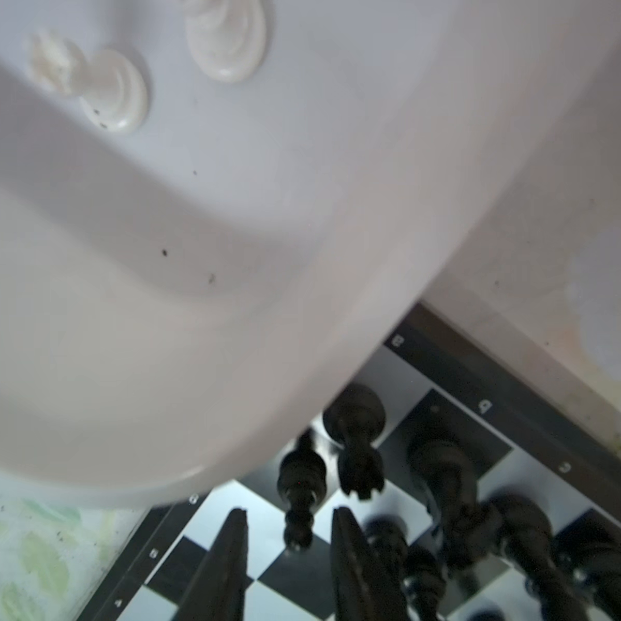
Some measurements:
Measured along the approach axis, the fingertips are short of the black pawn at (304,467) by 1.8 centimeters.
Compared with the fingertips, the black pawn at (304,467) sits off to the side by 0.6 centimeters right.
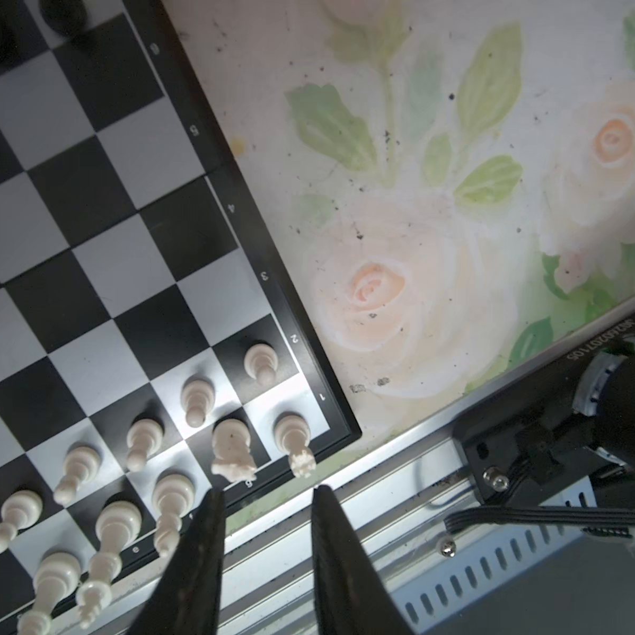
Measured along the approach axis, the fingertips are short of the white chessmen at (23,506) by 4.6 centimeters.
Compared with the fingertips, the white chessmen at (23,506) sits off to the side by 11.0 centimeters left.
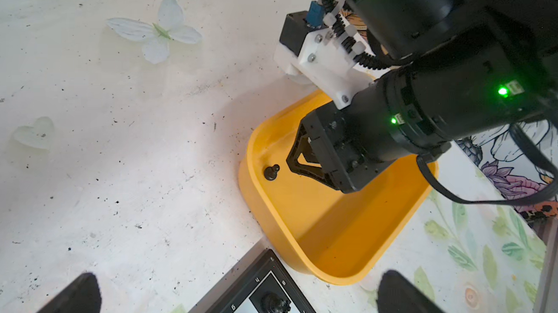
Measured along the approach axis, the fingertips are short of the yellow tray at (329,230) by 18.9 centimeters.
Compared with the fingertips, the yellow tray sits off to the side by 10.7 centimeters right.
